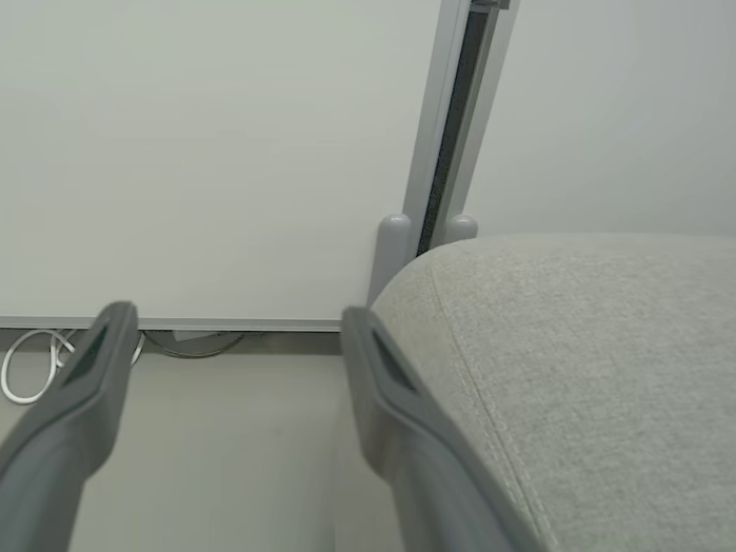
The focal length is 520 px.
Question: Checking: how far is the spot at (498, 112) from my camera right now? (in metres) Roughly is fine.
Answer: The camera is 0.62 metres from the spot at (498, 112).

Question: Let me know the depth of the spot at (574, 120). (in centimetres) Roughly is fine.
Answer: About 64 centimetres.

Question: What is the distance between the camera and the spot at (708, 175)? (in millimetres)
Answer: Depth: 717 millimetres.

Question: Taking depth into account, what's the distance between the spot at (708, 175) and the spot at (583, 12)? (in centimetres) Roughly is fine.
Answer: 27 centimetres

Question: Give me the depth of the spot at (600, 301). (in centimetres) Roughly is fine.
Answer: Depth: 31 centimetres.

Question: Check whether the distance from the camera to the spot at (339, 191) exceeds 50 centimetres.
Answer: yes

